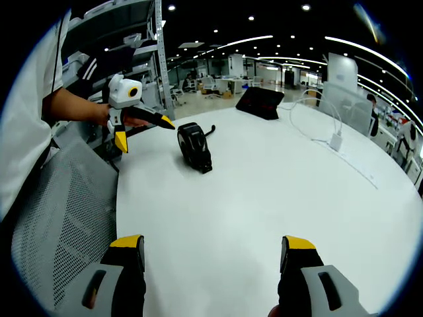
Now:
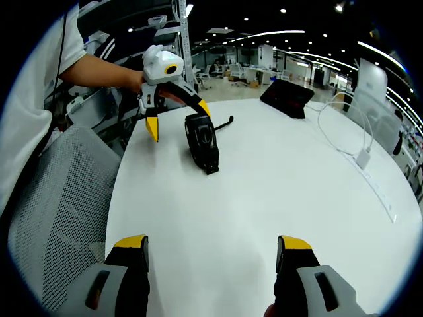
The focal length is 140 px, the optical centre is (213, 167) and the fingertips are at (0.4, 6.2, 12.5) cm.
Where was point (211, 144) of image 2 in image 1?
[203, 148]
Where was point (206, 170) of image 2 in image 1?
[201, 169]
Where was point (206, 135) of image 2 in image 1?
[199, 140]
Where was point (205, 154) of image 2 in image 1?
[199, 156]
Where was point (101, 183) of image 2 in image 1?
[103, 197]
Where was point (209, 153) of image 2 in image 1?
[202, 155]
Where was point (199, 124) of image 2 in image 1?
[191, 131]
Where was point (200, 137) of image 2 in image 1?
[194, 142]
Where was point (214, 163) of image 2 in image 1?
[207, 163]
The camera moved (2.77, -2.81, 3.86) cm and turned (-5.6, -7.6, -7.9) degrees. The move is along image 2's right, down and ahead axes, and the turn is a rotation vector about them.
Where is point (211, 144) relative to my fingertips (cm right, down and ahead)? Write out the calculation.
Same point in image 1: (203, 148)
Lens distortion: small
With the camera's turn undone = (203, 148) rotated by (5.6, 7.6, 7.9) degrees = (225, 134)
Disparity in x = 225 − 211 = 14 px
Pixels from centre = 225 − 213 = 12 px
Depth = (focal length × move right − pixels from centre × move ahead) / disparity = (140 × 2.77 − 12 × 3.86) / 14 = (387.8 − 46.32) / 14 = 341.48 / 14 = 24.4 cm
Right of the camera = (x − centre x) × depth / focal length = (211 − 213) × 24.4 / 140 = -0.3 cm
Down from the camera = (y − centre y) × depth / focal length = (144 − 167) × 24.4 / 140 = -4.0 cm
From the fingertips = (right, down, depth) − fingertips = (-0.3, -4.0, 24.4) − (0.4, 6.2, 12.5) = (-0.7, -10.2, 11.9) cm
Between the fingers? no
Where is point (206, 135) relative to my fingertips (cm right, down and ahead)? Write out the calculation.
Same point in image 1: (199, 140)
Lens distortion: small
With the camera's turn undone = (199, 140) rotated by (5.6, 7.6, 7.9) degrees = (222, 125)
Disparity in x = 222 − 206 = 16 px
Pixels from centre = 222 − 213 = 9 px
Depth = (focal length × move right − pixels from centre × move ahead) / disparity = (140 × 2.77 − 9 × 3.86) / 16 = (387.8 − 34.74) / 16 = 353.06 / 16 = 22.1 cm
Right of the camera = (x − centre x) × depth / focal length = (206 − 213) × 22.1 / 140 = -1.1 cm
Down from the camera = (y − centre y) × depth / focal length = (135 − 167) × 22.1 / 140 = -5.1 cm
From the fingertips = (right, down, depth) − fingertips = (-1.1, -5.1, 22.1) − (0.4, 6.2, 12.5) = (-1.5, -11.3, 9.6) cm
Between the fingers? no
